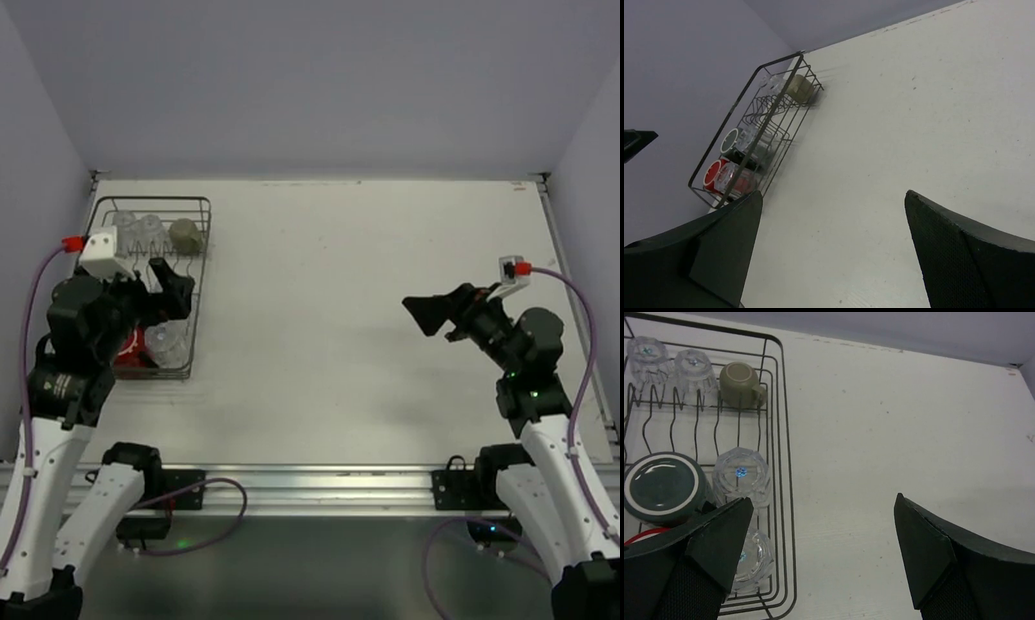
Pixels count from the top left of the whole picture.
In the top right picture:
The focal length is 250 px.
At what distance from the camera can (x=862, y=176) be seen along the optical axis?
440mm

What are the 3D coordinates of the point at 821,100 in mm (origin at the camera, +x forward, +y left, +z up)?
(653, 34, 149)

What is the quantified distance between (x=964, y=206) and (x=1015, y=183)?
61mm

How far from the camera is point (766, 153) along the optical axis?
660 millimetres

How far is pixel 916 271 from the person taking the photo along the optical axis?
31.1 cm

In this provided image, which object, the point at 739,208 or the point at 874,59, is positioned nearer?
the point at 739,208

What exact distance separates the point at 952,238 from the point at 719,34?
91.1cm

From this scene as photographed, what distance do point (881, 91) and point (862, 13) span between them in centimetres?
29.7

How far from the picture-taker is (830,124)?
1.890 feet

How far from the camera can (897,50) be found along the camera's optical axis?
544 mm

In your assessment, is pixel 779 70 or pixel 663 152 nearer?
pixel 663 152

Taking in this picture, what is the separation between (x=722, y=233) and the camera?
9.6 centimetres

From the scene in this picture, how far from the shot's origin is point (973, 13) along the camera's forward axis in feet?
1.48

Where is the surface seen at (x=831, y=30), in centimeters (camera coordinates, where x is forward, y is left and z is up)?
(78.1, 0.9, 39.7)

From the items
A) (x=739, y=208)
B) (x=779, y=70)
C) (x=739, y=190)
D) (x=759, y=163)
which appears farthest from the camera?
(x=779, y=70)

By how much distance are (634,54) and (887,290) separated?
0.81 metres

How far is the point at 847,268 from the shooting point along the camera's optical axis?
0.37 meters
